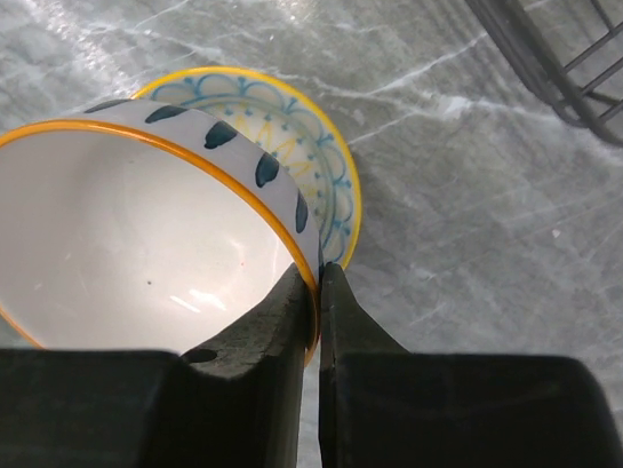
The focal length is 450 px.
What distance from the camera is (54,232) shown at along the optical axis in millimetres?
160

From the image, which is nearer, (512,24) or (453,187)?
(512,24)

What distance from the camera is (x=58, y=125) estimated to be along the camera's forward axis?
0.362 ft

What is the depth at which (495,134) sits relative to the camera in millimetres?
255

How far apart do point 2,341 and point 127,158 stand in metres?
0.241

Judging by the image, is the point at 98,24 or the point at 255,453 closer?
the point at 255,453

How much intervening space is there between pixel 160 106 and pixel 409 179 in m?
0.174

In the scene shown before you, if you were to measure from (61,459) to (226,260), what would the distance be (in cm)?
15.1

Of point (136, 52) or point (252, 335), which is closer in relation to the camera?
point (252, 335)

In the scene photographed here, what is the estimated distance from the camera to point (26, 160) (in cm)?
13.3

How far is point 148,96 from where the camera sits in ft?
0.614

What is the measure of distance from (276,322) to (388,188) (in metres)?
0.189

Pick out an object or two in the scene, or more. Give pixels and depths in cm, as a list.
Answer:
- tilted white bowl (117, 232): 17.4 cm

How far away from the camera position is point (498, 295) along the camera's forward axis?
0.938 ft

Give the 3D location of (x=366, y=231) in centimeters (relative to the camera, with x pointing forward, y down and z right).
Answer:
(27.9, -0.2, 3.4)

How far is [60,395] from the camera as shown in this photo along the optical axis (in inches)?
1.31

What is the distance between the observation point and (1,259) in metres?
0.150

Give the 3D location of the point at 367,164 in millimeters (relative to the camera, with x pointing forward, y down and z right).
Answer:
(266, -42, 34)
